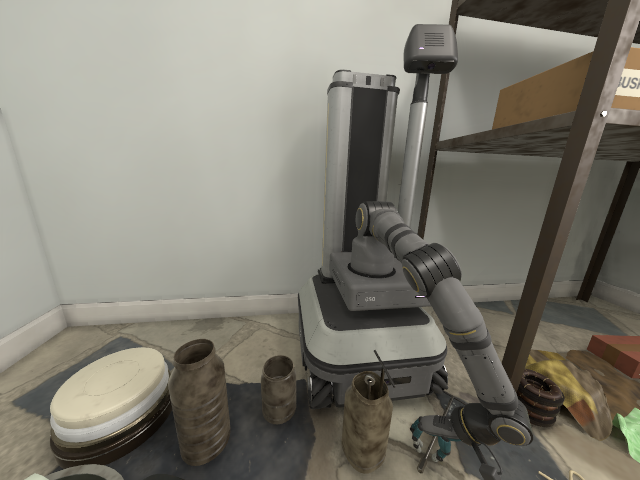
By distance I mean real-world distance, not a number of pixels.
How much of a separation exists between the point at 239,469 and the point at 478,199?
1345 millimetres

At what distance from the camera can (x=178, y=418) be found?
1.584 feet

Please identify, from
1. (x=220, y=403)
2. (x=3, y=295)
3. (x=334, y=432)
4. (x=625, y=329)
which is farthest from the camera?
(x=625, y=329)

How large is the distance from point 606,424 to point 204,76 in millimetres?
1606

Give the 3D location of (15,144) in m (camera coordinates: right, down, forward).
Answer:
(-1.056, -0.331, 0.790)

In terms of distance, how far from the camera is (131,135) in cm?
83.4

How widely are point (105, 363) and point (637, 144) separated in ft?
5.481

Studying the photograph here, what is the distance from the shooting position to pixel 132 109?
81.4 centimetres

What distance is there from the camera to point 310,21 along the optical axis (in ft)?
2.705

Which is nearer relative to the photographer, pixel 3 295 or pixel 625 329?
pixel 3 295

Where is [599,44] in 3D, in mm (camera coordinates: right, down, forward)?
(547, -383, 446)

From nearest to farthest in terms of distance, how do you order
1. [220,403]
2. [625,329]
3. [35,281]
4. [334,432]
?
[220,403]
[334,432]
[35,281]
[625,329]

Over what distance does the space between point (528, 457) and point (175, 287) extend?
1.276m

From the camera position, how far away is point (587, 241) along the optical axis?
129.8 cm

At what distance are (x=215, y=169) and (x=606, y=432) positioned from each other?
4.727 ft

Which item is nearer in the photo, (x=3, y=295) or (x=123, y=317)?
(x=3, y=295)

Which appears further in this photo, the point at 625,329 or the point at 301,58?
the point at 625,329

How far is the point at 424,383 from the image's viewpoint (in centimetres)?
64.1

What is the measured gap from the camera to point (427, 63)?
25.31 inches

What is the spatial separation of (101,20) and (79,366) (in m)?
1.148

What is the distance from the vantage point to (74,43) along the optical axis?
2.439 ft

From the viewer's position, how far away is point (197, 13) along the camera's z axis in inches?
30.34

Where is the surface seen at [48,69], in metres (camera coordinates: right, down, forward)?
(-0.895, -0.562, 0.751)
